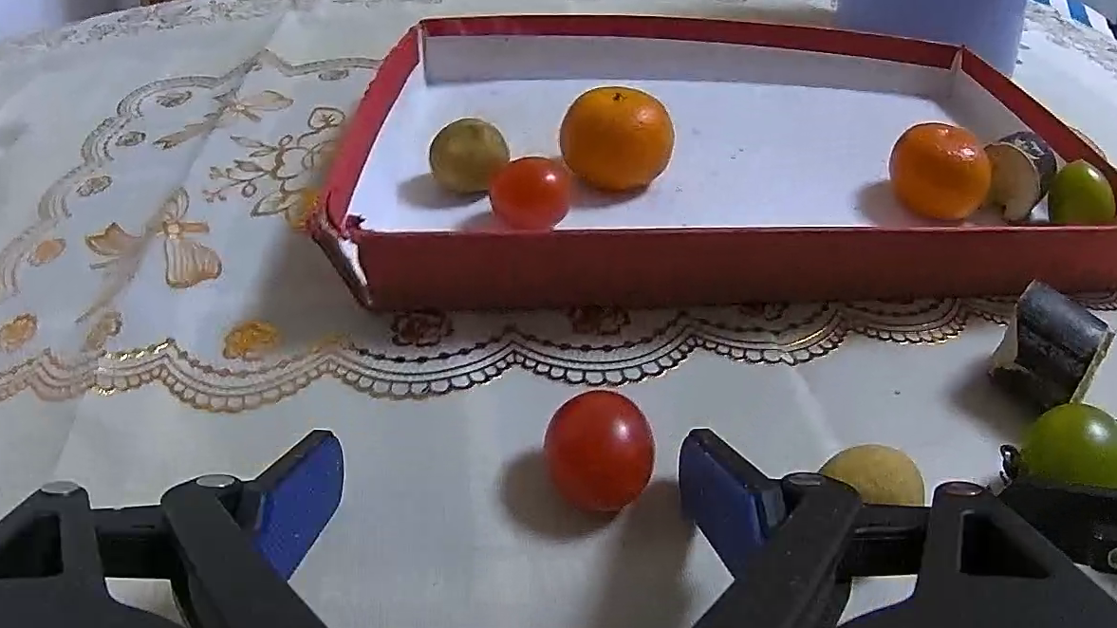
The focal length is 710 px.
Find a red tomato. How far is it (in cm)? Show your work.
Location: (601, 448)
Edges: (599, 390), (599, 511)
Apparent span = 511 - 390 = 121 px
Actual span ≈ 2.7 cm
Depth = focal length * actual span / apparent span = 710 * 2.7 / 121 = 15.8 cm
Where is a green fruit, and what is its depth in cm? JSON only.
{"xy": [1075, 444], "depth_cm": 12.7}
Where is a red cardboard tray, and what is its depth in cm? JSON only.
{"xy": [774, 200], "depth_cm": 26.2}
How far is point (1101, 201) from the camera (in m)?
0.219
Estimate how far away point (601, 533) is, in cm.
15.1
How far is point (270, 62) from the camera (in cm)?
38.6
